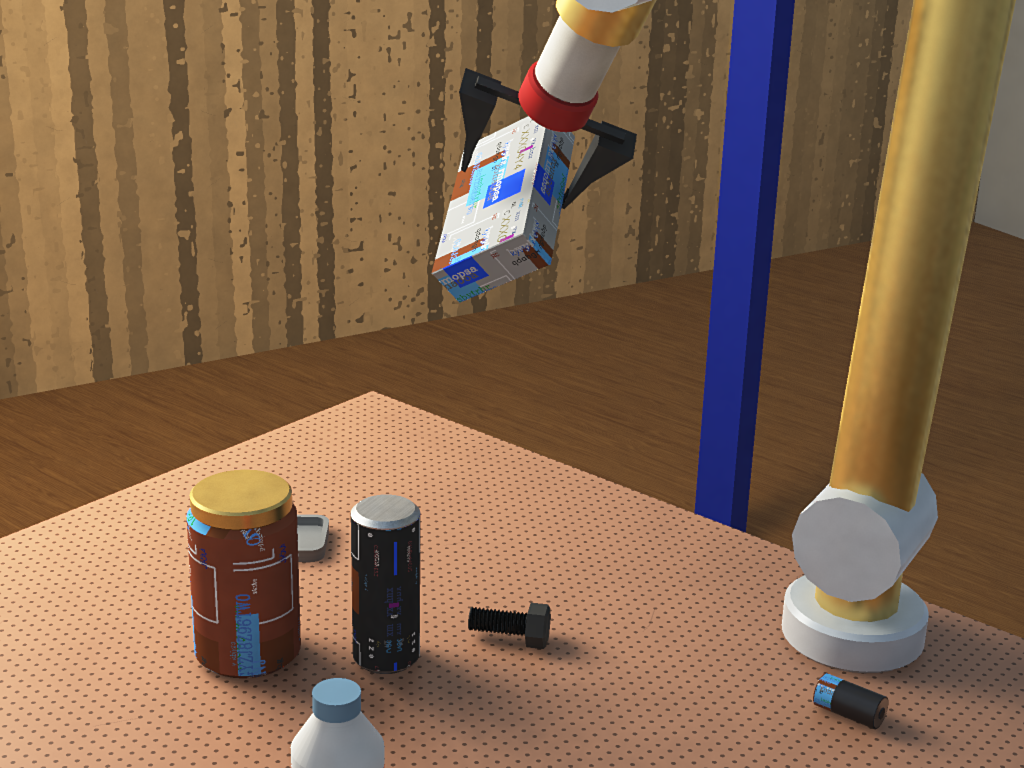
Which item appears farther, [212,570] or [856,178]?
[856,178]

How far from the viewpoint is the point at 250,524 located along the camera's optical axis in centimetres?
118.8

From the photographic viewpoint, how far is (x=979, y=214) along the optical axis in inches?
206.35

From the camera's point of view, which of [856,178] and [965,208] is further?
[856,178]

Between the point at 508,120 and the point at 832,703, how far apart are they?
3.133m

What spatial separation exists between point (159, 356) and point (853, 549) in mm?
2891

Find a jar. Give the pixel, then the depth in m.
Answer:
[244, 573], 1.198 m

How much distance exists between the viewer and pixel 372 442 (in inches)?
64.83

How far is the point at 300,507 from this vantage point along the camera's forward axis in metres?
1.508

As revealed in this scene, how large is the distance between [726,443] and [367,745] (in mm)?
2137

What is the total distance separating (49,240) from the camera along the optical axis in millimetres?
3651

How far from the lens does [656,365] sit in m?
4.022

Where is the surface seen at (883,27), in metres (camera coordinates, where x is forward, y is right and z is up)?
(4.762, 1.105, 1.060)

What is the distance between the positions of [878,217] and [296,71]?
283.8 cm

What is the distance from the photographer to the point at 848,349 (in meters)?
4.160

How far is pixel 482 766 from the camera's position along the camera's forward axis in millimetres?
1144

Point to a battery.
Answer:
(850, 701)

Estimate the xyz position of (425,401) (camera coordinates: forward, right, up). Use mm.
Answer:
(3774, -204, -41)

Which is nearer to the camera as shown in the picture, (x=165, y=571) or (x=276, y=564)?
(x=276, y=564)
